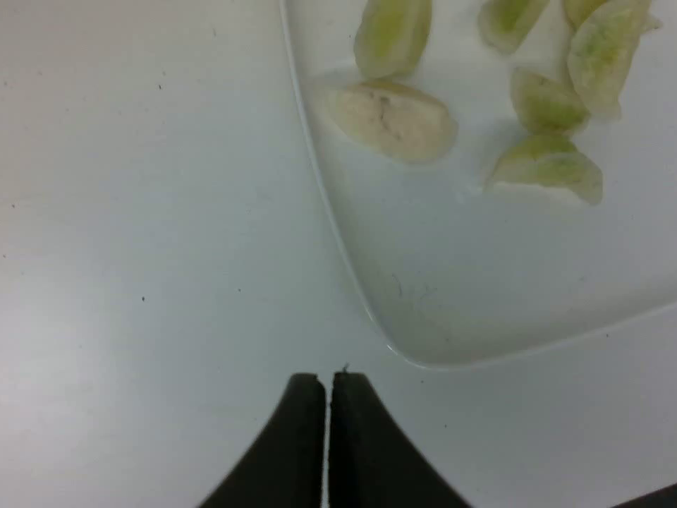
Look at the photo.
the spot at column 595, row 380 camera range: 33.2 cm.
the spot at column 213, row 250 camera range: 28.5 cm.
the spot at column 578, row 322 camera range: 32.9 cm.
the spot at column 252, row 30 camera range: 29.4 cm.
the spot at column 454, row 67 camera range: 30.8 cm.
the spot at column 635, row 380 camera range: 33.8 cm.
